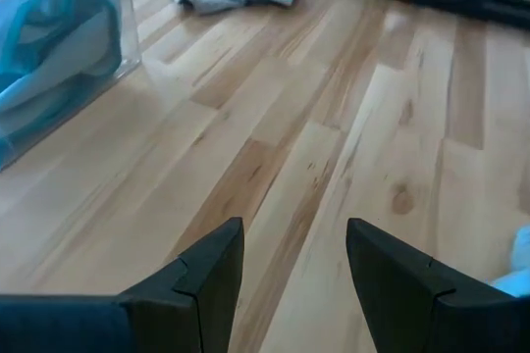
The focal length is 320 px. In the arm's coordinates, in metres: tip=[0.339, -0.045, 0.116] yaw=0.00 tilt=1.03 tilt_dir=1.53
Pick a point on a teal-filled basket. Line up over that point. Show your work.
Teal-filled basket: pixel (23, 78)
Going straight down, the gripper lands at: (273, 331)
Gap right in the image ~ -0.207 m
Gap up in the image ~ 0.169 m
Image right, in the arm's axes = (cos(yaw), sin(yaw)) = (cos(0.00), sin(0.00)) = (1.000, 0.000)
Image up, in the arm's axes = (-sin(yaw), cos(yaw)) = (0.000, 1.000)
Move = gap right * image right + gap up * image up = -0.207 * (1.000, 0.000) + 0.169 * (0.000, 1.000) = (-0.207, 0.169) m
Goal = tip + move = (0.339, -0.045) + (-0.207, 0.169) = (0.132, 0.124) m
Distance to move = sqrt((-0.207)**2 + 0.169**2) = 0.267 m
Lined up to begin with (within 0.02 m)? 0.267 >= 0.02, so no
